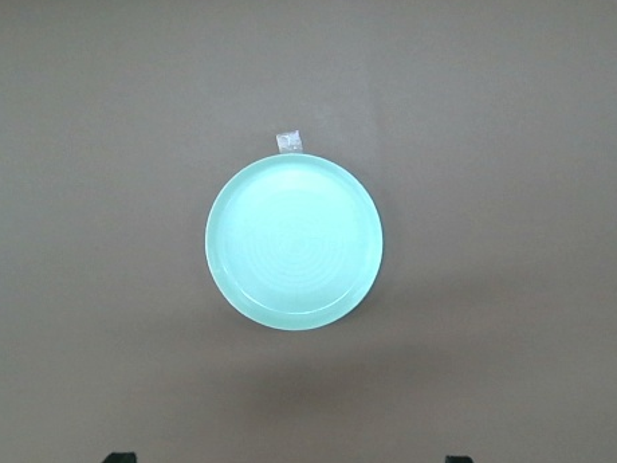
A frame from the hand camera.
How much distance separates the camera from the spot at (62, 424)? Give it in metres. 0.579 meters
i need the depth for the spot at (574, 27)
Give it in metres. 0.536 meters
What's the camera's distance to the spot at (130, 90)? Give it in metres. 0.557 meters
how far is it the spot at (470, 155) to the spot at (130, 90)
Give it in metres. 0.360 meters
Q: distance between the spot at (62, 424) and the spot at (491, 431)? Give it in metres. 0.485 meters
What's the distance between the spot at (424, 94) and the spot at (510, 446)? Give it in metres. 0.398 meters
